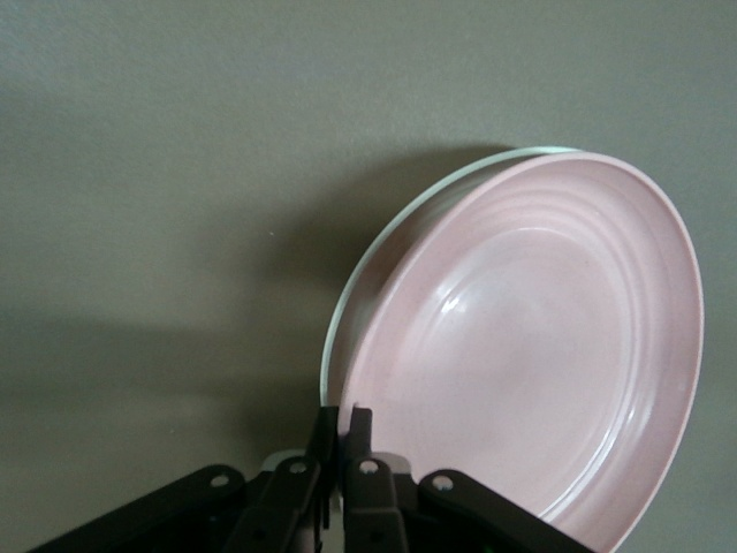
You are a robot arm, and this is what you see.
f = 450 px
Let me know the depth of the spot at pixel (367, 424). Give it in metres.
Its depth is about 0.148 m.
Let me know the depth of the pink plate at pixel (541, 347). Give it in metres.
Its depth is about 0.199 m.
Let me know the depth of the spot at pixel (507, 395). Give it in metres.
Its depth is about 0.200 m.
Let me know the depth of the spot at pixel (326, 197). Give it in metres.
Its depth is about 0.187 m.
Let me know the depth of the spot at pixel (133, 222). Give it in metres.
Its depth is about 0.168 m.
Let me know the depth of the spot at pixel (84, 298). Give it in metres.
Its depth is about 0.170 m.
